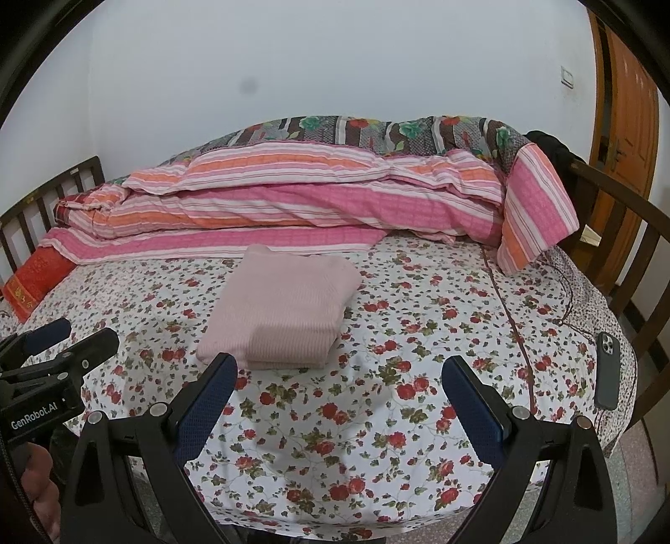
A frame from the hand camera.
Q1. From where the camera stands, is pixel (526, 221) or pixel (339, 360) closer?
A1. pixel (339, 360)

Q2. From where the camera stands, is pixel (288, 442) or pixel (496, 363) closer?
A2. pixel (288, 442)

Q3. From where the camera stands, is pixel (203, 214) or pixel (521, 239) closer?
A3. pixel (521, 239)

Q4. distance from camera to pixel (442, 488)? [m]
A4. 0.202

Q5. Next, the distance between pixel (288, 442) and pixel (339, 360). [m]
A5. 0.122

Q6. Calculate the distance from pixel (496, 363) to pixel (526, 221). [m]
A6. 0.314

